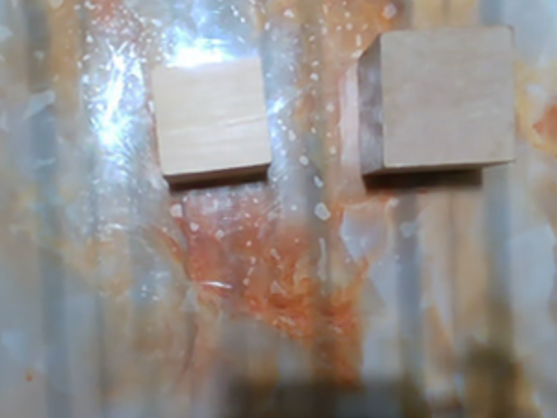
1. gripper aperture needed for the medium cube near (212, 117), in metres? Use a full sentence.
Side to side, the width of the medium cube near (212, 117) is about 0.049 metres.
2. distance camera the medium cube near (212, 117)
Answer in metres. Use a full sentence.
From the lens, the medium cube near (212, 117) is about 0.374 metres away.
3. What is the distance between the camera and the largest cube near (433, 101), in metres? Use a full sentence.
The largest cube near (433, 101) sits 0.362 metres from the camera.
